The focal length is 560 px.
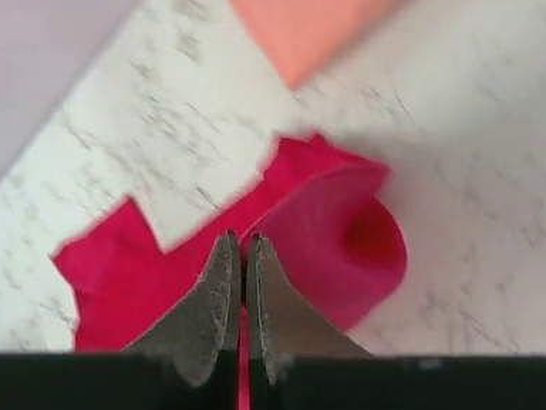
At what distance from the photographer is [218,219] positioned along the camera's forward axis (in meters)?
0.582

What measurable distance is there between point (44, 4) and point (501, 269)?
1.852ft

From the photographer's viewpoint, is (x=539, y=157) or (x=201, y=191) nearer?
(x=539, y=157)

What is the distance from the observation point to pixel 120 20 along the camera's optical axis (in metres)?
0.708

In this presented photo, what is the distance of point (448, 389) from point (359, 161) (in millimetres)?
469

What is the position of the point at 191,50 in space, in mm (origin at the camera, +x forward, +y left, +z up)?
(636, 95, 180)

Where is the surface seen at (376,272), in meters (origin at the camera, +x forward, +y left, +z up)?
(0.441, -0.080, -0.052)

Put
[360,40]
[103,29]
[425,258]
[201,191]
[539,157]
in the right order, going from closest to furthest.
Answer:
[539,157] < [425,258] < [360,40] < [201,191] < [103,29]

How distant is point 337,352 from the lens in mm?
77

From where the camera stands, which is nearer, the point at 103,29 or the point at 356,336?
the point at 356,336

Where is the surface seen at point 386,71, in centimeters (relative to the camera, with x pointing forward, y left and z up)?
(48.8, -10.0, 11.8)

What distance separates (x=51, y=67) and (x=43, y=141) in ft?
0.463

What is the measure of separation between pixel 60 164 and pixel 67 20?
0.219 metres

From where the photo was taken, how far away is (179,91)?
647mm

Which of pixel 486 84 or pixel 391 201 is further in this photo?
pixel 391 201

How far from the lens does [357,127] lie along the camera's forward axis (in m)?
0.505

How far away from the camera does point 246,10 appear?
48.3cm

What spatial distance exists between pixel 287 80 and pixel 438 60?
12.7 centimetres

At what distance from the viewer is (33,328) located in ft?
2.738

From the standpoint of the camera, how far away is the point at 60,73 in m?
0.745

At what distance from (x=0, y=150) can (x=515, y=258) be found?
2.439 feet

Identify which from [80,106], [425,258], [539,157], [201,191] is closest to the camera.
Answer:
[539,157]

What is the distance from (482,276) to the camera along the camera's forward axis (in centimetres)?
44.0
